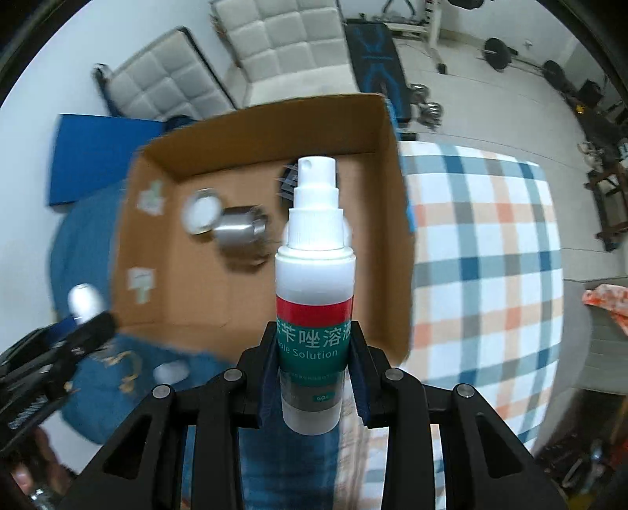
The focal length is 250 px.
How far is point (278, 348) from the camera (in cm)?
10.1
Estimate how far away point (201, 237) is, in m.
0.32
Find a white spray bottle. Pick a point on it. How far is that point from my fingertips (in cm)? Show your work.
Where the fingertips would meet: at (312, 334), depth ≈ 12.9 cm
White spray bottle: at (314, 283), depth ≈ 8.5 cm
Forward = object depth - fingertip depth = 8.5 - 12.9 = -4.4 cm
Right of the fingertips ≈ 0.0 cm
Down from the fingertips ≈ -3.1 cm
Straight-line distance = sqrt(forward^2 + right^2 + down^2) = sqrt((-4.4)^2 + 0.0^2 + (-3.1)^2) = 5.4 cm
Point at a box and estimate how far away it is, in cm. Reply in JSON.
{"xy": [251, 129], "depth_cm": 24.2}
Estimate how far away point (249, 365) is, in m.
0.08
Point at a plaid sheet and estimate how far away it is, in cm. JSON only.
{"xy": [482, 250], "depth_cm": 25.1}
